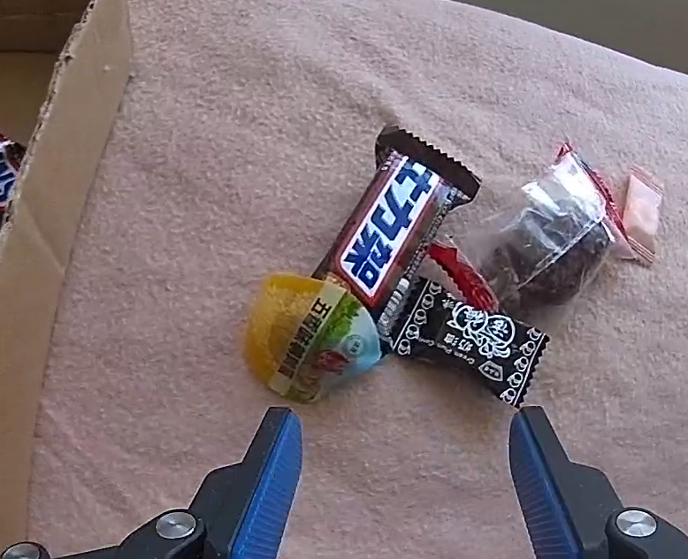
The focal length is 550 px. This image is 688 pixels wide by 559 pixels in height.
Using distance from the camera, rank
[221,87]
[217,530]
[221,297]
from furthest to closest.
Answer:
[221,87] > [221,297] > [217,530]

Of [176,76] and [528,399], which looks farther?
[176,76]

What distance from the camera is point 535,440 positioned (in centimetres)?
9.8

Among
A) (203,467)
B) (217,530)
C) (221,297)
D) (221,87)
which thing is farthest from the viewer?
(221,87)

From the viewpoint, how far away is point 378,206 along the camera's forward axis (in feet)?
0.58

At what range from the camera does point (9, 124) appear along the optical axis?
0.18 meters

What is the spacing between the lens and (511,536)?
164 millimetres

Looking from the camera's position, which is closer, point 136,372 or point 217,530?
point 217,530

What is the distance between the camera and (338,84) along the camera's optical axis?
0.21 meters

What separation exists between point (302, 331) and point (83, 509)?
92 millimetres

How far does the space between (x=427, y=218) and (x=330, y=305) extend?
0.150 feet

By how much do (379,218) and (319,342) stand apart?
0.05m

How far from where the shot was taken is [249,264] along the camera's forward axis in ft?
0.60

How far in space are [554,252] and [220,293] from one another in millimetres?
114

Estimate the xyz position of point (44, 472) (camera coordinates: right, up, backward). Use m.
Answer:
(-0.098, -0.061, -0.148)

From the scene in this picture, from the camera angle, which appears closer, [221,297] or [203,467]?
[203,467]

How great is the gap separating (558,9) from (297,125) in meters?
0.65

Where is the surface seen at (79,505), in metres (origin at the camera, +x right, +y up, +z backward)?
(-0.085, -0.070, -0.146)

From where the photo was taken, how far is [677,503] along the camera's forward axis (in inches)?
6.90

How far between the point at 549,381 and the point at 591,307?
0.04m

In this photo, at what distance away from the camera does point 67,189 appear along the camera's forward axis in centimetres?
15.5

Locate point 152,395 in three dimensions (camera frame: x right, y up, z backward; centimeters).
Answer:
(-6.2, -3.7, -16.3)

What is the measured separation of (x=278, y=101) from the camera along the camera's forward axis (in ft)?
0.68
